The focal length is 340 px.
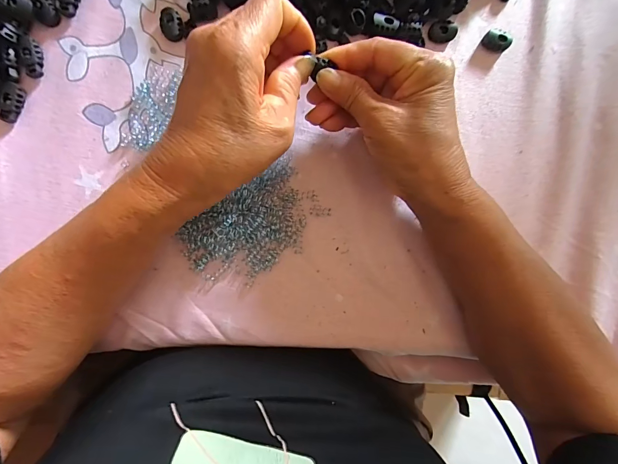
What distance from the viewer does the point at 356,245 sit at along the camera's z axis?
0.284 m

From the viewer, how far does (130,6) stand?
268 millimetres

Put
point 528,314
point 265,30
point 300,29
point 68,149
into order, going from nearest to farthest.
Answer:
point 265,30, point 300,29, point 528,314, point 68,149

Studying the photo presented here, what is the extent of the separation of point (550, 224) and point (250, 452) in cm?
29.6

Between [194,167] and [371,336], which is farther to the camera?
[371,336]

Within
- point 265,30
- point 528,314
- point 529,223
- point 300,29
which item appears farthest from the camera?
point 529,223

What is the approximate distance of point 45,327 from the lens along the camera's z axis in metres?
0.201

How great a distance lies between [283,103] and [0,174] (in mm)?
230

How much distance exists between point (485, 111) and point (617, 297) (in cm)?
20.1

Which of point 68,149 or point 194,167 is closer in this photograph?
point 194,167

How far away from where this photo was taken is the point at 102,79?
26.7cm

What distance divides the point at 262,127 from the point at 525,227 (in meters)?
0.246

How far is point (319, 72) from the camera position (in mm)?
228

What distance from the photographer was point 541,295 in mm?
229

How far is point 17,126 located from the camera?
0.855 feet

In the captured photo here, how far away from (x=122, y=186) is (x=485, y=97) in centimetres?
29.2

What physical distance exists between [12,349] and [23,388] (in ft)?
0.101

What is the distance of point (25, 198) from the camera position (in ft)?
0.864

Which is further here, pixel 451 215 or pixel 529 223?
pixel 529 223

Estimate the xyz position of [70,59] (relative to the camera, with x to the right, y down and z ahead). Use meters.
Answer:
(-0.187, -0.134, 0.264)

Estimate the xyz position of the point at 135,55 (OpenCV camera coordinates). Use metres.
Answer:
(-0.138, -0.141, 0.269)

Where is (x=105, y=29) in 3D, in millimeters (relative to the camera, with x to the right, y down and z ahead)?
(-160, -159, 265)

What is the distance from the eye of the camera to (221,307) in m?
0.274
